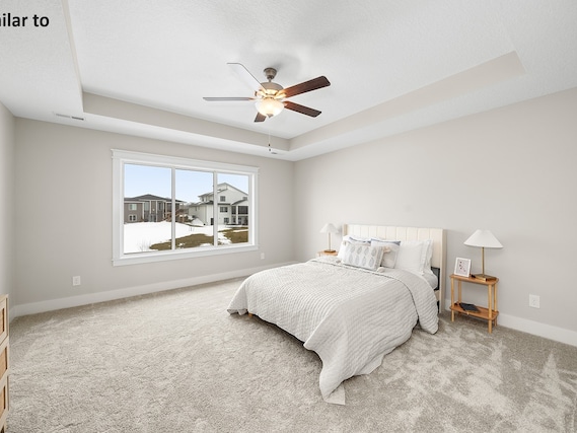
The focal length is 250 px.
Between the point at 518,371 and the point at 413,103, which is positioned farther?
the point at 413,103

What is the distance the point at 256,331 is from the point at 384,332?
1341 millimetres

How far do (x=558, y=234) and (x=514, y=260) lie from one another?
457mm

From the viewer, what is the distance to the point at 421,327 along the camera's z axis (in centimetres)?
279

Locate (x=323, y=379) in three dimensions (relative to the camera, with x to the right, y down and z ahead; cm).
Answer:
(26, 119, 184)

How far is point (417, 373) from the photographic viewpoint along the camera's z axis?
205cm

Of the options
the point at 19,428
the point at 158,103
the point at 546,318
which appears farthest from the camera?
the point at 158,103

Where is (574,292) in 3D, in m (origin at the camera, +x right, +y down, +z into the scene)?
(2.83, 0.75, 2.50)

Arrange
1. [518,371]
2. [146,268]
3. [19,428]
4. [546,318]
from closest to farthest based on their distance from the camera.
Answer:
[19,428] → [518,371] → [546,318] → [146,268]

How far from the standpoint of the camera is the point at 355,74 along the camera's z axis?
2.63m

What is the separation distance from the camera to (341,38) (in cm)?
208

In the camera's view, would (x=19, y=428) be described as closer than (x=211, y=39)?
Yes

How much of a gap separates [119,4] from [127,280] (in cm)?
350

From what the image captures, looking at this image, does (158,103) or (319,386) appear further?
(158,103)

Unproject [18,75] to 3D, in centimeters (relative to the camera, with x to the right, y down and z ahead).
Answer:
(-236, -123, 222)

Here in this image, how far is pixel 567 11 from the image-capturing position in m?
1.57

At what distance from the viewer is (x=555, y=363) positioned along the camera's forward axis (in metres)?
2.18

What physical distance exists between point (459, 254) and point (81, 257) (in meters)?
5.12

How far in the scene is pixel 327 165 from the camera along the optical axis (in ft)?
16.8

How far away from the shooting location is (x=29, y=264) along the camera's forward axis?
3234 millimetres

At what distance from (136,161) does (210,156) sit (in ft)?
3.92

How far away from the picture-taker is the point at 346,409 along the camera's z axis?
1.69 metres

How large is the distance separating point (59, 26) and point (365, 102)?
9.93ft
